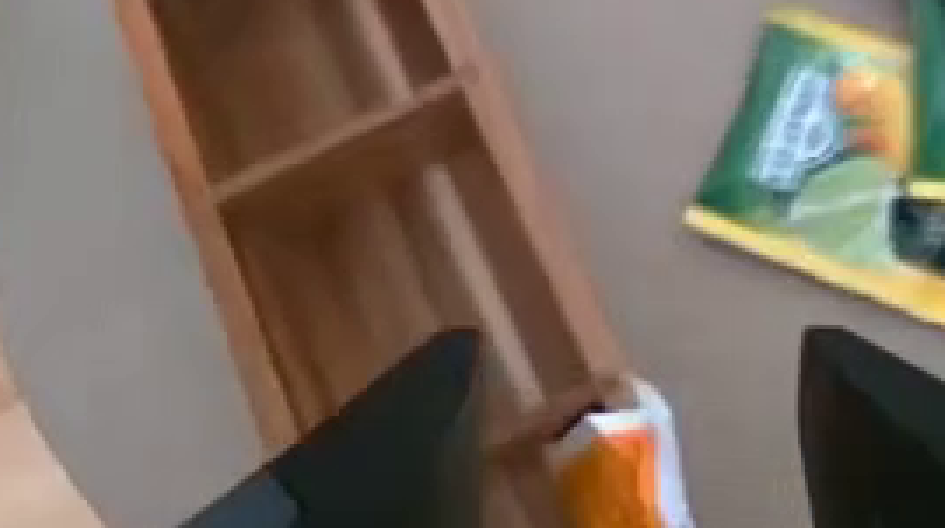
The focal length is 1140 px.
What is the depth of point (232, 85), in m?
0.311
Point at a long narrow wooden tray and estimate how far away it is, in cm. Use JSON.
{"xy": [369, 120], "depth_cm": 26.1}
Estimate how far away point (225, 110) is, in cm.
30.7
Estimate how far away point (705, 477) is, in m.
0.275
